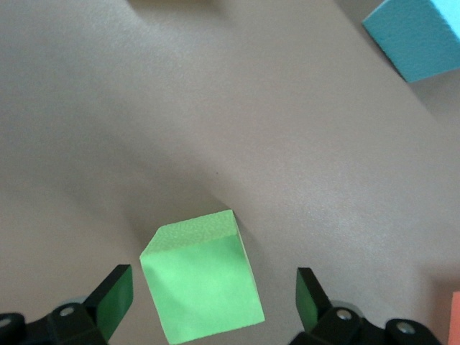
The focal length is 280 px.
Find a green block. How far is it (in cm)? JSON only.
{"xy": [194, 261], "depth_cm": 14.9}
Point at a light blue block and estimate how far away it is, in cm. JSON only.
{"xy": [415, 31], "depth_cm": 17.7}
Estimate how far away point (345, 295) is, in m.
0.233
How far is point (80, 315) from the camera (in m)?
0.102
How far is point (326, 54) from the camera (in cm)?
20.8
